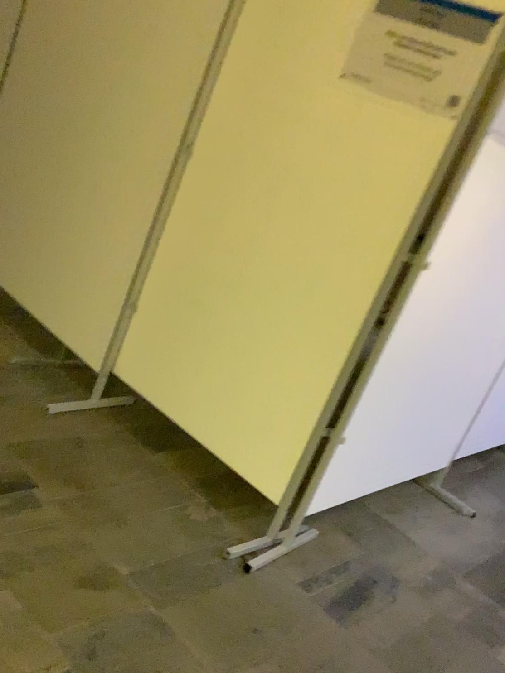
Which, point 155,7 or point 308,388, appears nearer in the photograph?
point 308,388

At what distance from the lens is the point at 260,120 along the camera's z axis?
2.41 meters

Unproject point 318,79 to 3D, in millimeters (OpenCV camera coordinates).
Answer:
(207, -801, 2264)

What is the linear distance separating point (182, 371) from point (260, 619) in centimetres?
94

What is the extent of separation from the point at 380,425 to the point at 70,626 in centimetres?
121

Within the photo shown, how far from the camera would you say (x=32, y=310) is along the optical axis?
3112 mm

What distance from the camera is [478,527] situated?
10.3ft

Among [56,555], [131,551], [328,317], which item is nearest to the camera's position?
[56,555]

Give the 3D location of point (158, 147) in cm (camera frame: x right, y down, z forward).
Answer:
(-33, -67, 260)

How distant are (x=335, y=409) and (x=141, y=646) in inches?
34.7

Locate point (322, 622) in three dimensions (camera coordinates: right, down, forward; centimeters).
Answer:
(20, 84, 209)

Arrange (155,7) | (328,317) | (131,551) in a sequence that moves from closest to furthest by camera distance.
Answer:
(131,551)
(328,317)
(155,7)

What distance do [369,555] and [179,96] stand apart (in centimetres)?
175

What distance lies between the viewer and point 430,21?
6.66 ft

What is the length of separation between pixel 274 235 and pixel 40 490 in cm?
108

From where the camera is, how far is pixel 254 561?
224 cm

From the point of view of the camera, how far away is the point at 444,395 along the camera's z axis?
2.81 m

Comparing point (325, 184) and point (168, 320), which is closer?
point (325, 184)

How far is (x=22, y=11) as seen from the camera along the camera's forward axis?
3196 millimetres

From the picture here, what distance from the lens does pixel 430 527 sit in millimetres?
2950

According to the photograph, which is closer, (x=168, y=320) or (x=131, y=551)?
(x=131, y=551)

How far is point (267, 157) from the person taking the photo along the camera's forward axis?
239 cm

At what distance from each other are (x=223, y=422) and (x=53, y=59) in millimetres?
1705
